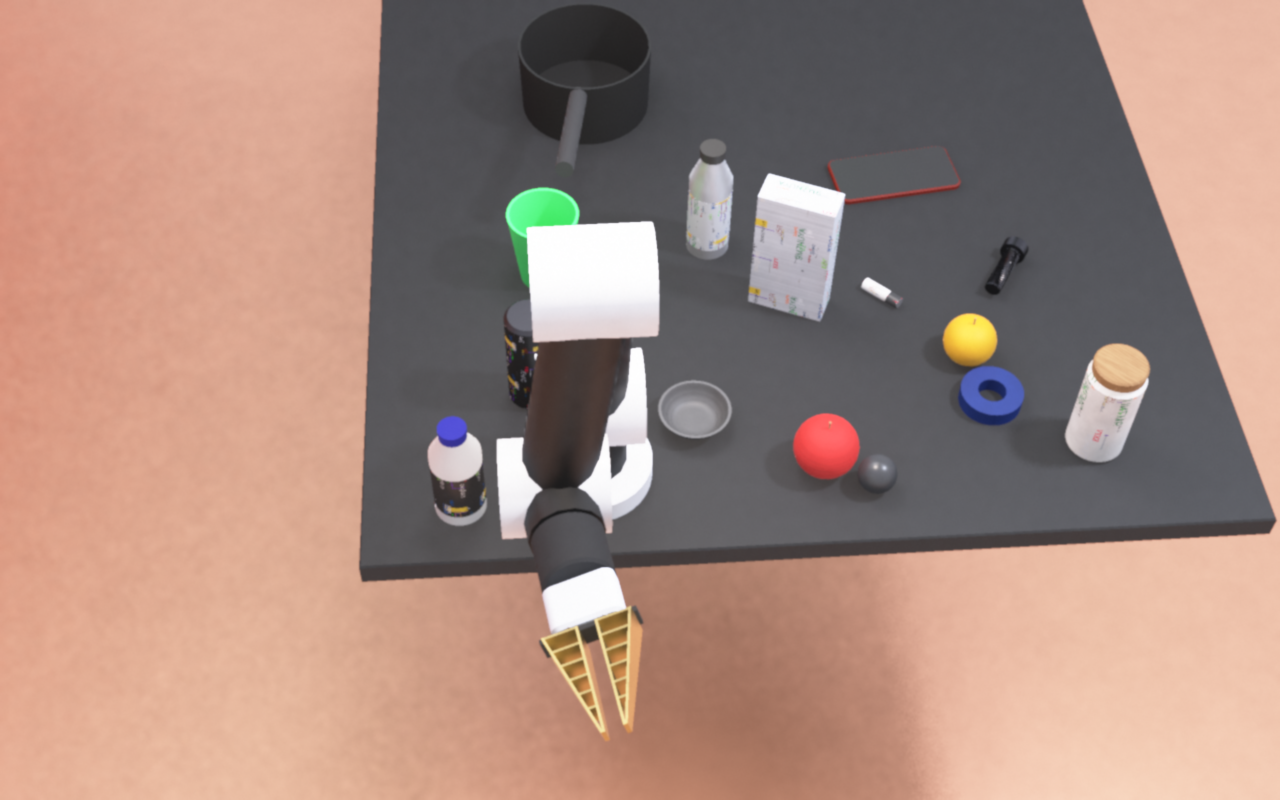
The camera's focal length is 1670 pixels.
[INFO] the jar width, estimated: 0.2 ft.
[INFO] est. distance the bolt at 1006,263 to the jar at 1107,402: 1.0 ft.
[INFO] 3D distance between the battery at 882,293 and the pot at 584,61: 1.8 ft.
